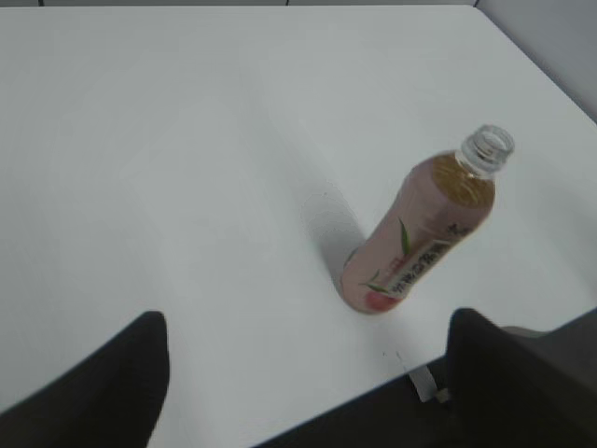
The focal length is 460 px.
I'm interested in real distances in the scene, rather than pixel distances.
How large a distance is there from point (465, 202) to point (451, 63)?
0.515 meters

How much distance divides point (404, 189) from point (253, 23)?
0.452 meters

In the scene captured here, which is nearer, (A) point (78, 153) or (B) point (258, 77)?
(A) point (78, 153)

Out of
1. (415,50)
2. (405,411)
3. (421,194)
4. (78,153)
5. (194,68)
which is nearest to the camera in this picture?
(421,194)

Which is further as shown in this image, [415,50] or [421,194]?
[415,50]

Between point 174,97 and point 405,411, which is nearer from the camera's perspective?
point 405,411

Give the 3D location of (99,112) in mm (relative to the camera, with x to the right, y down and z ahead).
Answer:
(-216, -105, 503)

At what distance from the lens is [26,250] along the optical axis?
1.284 ft

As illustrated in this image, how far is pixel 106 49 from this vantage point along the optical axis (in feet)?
1.863

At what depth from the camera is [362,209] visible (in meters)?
0.514

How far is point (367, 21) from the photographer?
30.06 inches

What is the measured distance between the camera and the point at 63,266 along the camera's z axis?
39.1 cm

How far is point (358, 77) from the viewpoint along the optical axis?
26.17 inches

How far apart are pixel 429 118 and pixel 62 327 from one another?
0.514m

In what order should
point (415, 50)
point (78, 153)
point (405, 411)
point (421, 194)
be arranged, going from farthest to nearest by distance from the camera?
1. point (415, 50)
2. point (78, 153)
3. point (405, 411)
4. point (421, 194)

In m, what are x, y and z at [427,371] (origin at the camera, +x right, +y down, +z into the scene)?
(0.116, 0.146, 0.412)

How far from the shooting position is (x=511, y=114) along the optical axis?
0.699 metres

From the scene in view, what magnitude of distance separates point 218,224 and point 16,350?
193 millimetres

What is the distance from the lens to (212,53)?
2.015 feet

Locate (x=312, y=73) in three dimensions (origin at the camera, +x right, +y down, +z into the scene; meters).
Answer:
(0.021, -0.189, 0.642)

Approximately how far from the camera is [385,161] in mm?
571

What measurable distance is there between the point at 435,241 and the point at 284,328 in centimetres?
15.7

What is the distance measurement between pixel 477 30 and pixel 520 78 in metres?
0.137
